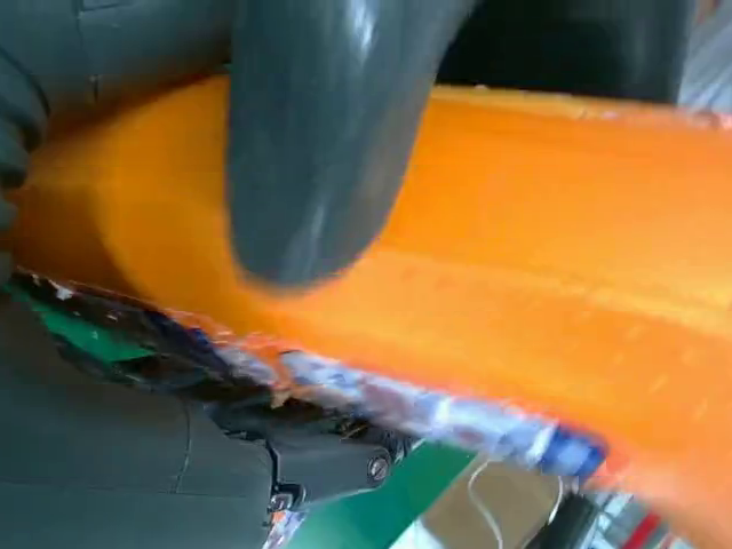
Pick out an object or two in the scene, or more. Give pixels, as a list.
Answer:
- orange bottle (597, 263)

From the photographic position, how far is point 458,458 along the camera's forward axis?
660 mm

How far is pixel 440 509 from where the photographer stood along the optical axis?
2.367 ft

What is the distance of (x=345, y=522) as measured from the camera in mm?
565

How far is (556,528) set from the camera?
26.90 inches

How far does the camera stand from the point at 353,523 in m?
0.576

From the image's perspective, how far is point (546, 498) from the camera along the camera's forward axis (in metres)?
0.703
